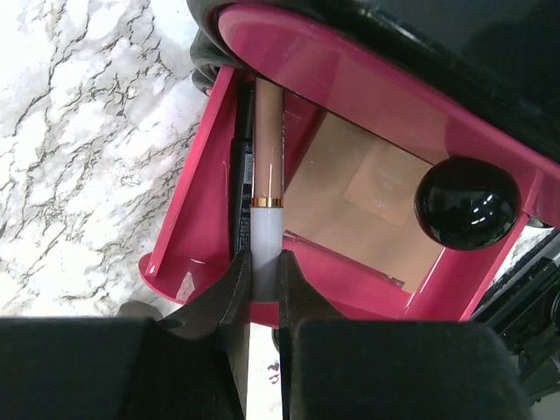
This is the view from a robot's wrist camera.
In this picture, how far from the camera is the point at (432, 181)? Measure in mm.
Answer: Estimated at 107 mm.
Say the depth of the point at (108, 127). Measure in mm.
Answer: Estimated at 217 mm.
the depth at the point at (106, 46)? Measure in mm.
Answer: About 208 mm.
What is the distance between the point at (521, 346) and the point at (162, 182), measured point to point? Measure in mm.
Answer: approx 366 mm
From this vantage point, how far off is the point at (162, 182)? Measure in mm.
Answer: About 232 mm from the camera.
